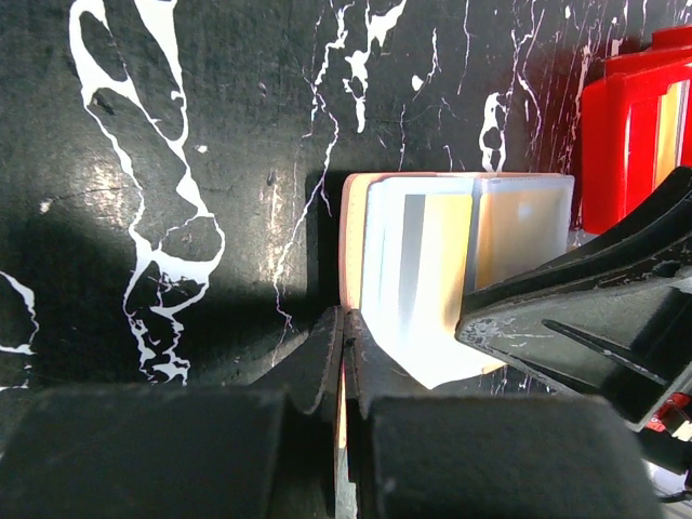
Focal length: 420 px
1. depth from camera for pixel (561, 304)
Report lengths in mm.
That's 165 mm.
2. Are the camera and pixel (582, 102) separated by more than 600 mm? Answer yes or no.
No.
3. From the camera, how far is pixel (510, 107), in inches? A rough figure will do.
I'd estimate 8 in.
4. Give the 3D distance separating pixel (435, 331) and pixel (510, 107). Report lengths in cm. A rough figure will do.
Roughly 12 cm in a straight line.
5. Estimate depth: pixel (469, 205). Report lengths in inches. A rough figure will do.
I'd estimate 7 in.
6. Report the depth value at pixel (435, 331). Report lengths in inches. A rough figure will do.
It's roughly 7 in from the lens.
